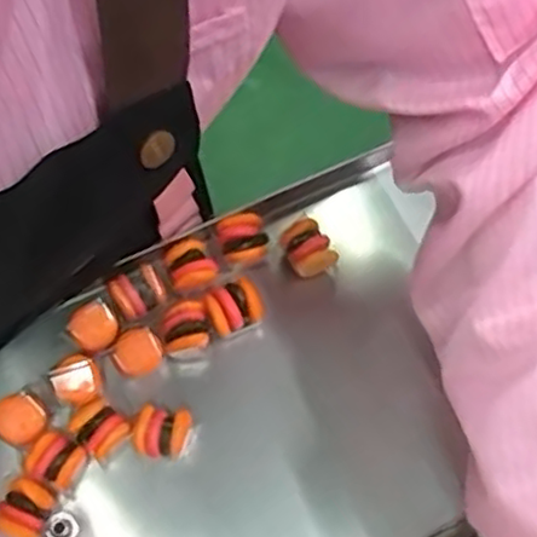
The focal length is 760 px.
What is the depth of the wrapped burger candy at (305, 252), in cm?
49.1
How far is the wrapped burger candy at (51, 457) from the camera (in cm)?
44.8
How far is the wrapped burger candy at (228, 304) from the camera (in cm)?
47.9
